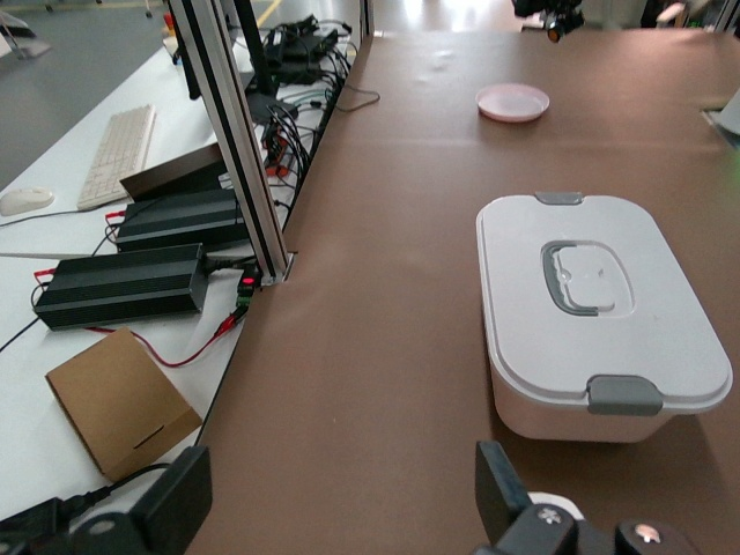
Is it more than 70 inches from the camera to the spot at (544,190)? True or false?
false

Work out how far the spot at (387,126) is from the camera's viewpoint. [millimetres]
1133 millimetres

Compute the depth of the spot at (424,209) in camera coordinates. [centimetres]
88.3 centimetres

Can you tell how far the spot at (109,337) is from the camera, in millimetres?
653 millimetres

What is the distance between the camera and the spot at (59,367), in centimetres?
61.9 centimetres

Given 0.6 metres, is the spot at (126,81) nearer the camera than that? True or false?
false

